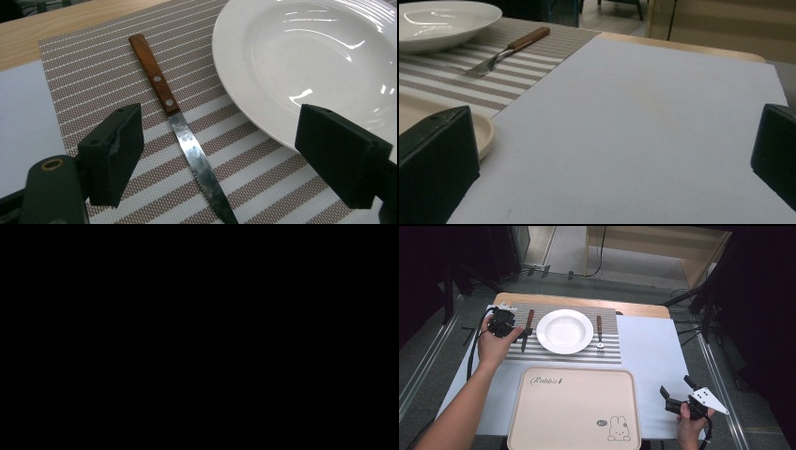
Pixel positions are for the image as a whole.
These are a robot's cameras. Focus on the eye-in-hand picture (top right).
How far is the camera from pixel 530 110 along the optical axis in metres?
0.260

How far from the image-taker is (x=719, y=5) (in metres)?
1.365

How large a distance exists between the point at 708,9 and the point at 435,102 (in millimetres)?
1426

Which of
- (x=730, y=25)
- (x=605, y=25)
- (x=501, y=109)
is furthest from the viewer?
(x=605, y=25)

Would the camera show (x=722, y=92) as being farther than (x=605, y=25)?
No

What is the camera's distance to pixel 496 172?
191 millimetres

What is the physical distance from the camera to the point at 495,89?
29.1 centimetres

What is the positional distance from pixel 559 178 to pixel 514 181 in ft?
0.098

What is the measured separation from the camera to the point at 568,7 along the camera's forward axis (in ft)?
6.556

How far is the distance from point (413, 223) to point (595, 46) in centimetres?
37.9

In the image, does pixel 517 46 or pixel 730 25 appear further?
pixel 730 25

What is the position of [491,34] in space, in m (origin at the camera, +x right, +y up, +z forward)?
(-0.170, 0.126, 0.449)

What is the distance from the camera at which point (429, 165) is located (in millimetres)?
66

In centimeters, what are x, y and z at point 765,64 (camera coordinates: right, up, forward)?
(22.6, 6.4, 37.7)

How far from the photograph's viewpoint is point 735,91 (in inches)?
12.02

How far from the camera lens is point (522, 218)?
160 mm

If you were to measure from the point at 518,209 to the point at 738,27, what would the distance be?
1504 millimetres

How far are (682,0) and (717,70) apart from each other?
119.9 centimetres

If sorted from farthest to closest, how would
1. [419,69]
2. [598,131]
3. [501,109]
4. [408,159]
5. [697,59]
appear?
[697,59] > [419,69] > [501,109] > [598,131] > [408,159]

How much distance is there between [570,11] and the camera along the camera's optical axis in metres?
2.028

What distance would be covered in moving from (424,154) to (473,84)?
0.254 metres

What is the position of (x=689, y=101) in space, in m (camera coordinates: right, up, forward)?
(0.092, 0.010, 0.282)

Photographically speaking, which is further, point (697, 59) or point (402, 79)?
point (697, 59)
